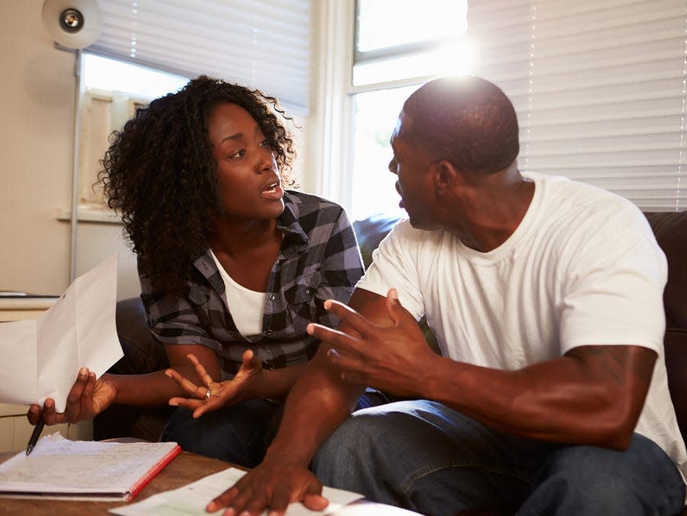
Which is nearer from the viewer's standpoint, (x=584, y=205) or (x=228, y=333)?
(x=584, y=205)

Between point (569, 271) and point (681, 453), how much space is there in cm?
35

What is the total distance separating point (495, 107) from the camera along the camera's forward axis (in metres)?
1.17

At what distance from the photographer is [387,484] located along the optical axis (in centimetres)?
120

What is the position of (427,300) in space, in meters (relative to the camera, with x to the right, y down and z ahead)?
(0.17, 0.09, 1.36)

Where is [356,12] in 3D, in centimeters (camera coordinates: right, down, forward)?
(6, -122, 332)

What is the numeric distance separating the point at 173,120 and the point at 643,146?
154 cm

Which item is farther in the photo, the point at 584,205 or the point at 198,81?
the point at 198,81

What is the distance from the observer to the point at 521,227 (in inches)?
47.1

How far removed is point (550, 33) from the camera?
2.43 m

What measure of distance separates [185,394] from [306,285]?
383 mm

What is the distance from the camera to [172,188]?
166 centimetres

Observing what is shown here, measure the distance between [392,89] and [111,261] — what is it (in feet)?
7.44

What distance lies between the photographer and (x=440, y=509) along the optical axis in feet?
3.81

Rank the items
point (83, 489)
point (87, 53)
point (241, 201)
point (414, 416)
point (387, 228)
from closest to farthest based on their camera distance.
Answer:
1. point (83, 489)
2. point (414, 416)
3. point (241, 201)
4. point (387, 228)
5. point (87, 53)

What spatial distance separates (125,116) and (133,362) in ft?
3.85

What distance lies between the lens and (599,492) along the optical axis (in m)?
0.94

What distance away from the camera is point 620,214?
3.60 ft

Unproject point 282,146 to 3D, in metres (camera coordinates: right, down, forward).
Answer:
(-0.17, -0.31, 1.85)

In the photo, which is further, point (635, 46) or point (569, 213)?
point (635, 46)

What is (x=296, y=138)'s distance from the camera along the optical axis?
331 centimetres

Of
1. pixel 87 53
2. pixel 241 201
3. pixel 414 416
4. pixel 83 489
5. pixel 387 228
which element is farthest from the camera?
pixel 87 53

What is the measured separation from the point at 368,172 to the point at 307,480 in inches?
96.5
